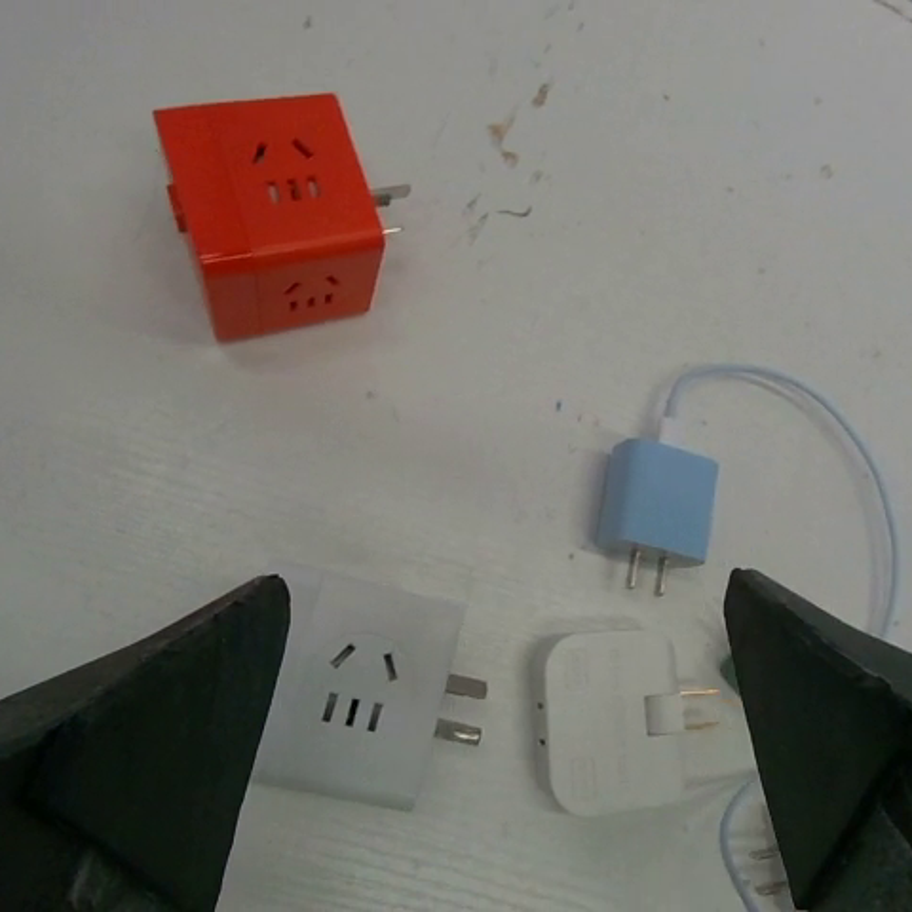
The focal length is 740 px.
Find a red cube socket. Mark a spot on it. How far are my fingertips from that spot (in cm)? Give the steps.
Where the fingertips would meet: pixel (508, 584), depth ≈ 14.8 cm
Red cube socket: pixel (274, 213), depth ≈ 23.2 cm
Ahead = object depth - fingertip depth = 23.2 - 14.8 = 8.4 cm
Right of the fingertips ≈ -7.9 cm
Down from the fingertips ≈ -10.3 cm
Distance = sqrt(ahead^2 + right^2 + down^2) = sqrt(8.4^2 + (-7.9)^2 + (-10.3)^2) = 15.5 cm
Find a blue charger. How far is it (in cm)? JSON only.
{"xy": [656, 502], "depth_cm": 28.7}
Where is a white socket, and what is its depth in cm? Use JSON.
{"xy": [369, 709], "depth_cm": 20.4}
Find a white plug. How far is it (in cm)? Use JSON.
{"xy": [614, 719], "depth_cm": 27.2}
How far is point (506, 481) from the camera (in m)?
0.297
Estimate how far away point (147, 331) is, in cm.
26.7
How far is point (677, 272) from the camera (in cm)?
35.0
